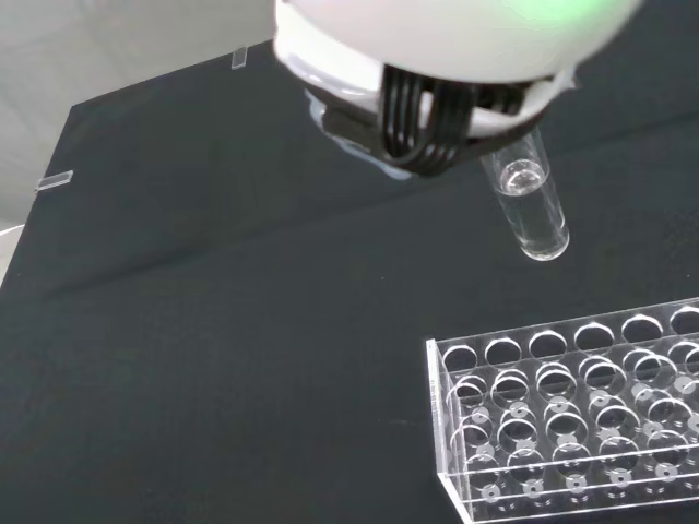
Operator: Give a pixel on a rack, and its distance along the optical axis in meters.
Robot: (567, 414), 0.402 m
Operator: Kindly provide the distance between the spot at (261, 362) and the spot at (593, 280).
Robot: 0.246 m
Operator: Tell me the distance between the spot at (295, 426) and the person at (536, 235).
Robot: no person visible
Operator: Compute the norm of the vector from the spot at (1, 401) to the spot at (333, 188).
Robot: 0.335 m
